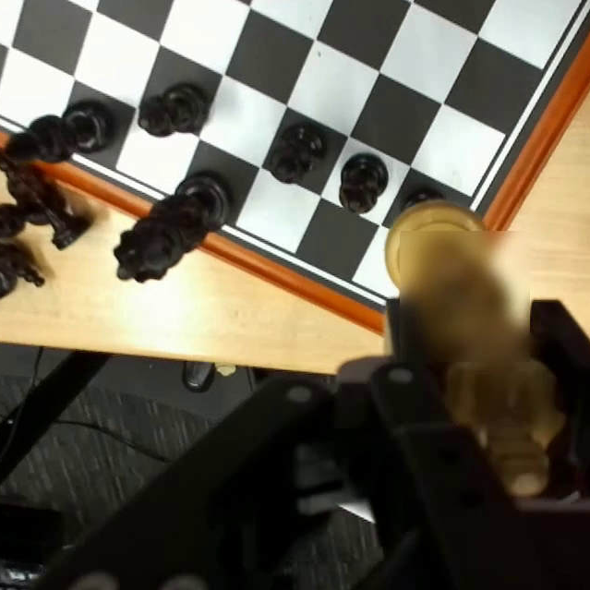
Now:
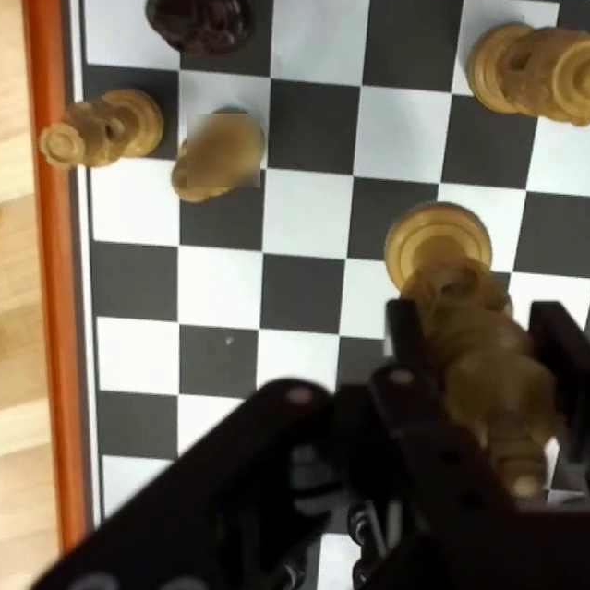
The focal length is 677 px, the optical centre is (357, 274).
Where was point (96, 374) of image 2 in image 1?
out of view
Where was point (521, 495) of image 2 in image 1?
on the gripper
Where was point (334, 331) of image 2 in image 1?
out of view
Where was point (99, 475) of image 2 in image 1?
out of view
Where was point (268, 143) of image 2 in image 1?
out of view
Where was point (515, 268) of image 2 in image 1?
out of view
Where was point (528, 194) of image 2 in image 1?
out of view
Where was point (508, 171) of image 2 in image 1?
out of view
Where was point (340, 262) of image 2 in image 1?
out of view
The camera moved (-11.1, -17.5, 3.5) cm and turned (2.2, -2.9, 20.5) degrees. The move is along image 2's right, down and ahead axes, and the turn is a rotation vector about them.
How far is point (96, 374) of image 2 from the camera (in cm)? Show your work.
Match in image 1: out of view, so can't triangulate
Depth ≈ 34.3 cm
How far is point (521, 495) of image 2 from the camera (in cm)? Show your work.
Match in image 1: it moves with the camera, so can't triangulate
Depth ≈ 13.1 cm
